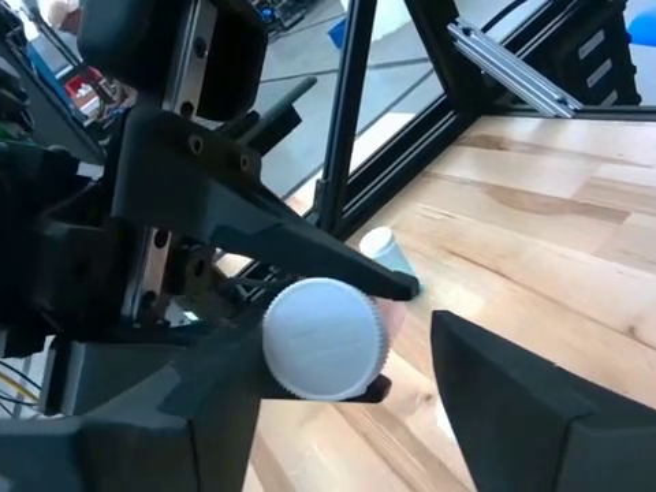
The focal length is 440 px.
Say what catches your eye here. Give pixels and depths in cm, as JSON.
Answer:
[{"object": "white cap", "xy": [324, 339], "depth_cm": 8.9}]

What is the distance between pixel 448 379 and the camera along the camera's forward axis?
3.70 inches

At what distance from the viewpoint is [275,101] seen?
2.610 feet

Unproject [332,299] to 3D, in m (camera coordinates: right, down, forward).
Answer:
(0.001, 0.011, 0.090)

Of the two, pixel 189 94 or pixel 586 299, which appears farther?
pixel 586 299

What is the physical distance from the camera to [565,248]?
31.1 centimetres

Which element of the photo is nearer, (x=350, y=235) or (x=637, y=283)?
(x=637, y=283)

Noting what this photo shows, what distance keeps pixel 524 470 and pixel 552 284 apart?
10.03 inches

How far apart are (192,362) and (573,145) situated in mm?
401

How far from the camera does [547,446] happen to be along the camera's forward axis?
0.206 feet

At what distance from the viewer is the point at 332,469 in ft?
0.91

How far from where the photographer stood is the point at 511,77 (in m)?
0.43

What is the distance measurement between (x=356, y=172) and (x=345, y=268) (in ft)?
1.32

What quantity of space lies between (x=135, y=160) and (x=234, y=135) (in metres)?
0.65

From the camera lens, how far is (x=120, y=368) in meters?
0.11

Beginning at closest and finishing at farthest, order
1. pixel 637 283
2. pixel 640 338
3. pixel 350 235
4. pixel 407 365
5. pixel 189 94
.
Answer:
1. pixel 189 94
2. pixel 640 338
3. pixel 637 283
4. pixel 407 365
5. pixel 350 235

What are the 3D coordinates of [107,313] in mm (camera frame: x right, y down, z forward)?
(-66, 20, 129)

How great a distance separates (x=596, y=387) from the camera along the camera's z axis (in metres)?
0.07
